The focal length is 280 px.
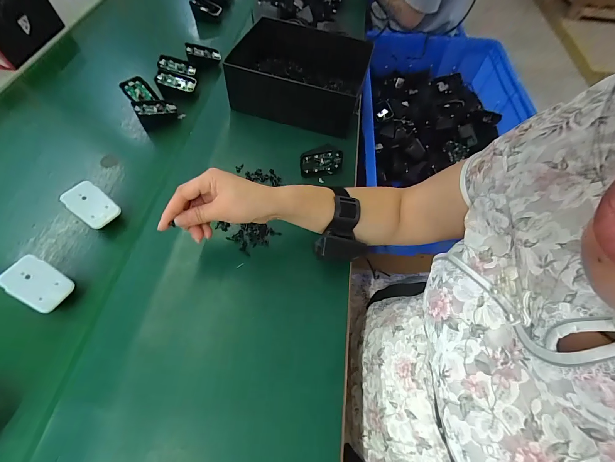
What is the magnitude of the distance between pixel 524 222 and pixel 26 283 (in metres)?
0.50

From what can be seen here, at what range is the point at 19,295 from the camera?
1.044ft

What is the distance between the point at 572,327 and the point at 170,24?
144.5 centimetres

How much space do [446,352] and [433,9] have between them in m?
0.78

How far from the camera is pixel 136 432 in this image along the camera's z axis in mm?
288

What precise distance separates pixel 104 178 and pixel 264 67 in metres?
0.35

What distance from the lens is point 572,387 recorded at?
0.16 meters

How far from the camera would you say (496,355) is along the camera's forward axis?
0.22m

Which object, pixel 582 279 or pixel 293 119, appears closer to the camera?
pixel 582 279

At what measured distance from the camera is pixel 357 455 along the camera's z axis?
376 mm

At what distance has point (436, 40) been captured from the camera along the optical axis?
2.472 ft

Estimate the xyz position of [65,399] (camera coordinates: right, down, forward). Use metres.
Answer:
(-0.245, 0.171, 0.286)

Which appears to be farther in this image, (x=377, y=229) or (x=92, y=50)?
(x=92, y=50)

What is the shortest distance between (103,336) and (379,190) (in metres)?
0.39

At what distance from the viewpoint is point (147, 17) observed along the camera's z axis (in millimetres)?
1026

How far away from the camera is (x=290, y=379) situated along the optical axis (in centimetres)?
37.1

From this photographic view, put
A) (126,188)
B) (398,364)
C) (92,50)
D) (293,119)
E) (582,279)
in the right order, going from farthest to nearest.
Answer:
(92,50)
(293,119)
(126,188)
(398,364)
(582,279)

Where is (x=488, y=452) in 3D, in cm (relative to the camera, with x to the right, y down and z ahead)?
(12.4, 15.2, 19.4)

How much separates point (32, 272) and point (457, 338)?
0.46 meters

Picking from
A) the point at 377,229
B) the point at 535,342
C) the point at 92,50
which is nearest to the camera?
the point at 535,342

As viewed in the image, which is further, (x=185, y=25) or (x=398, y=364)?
(x=185, y=25)

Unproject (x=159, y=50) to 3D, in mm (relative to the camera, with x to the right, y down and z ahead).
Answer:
(-617, -752, 1176)

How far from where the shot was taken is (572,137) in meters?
0.19
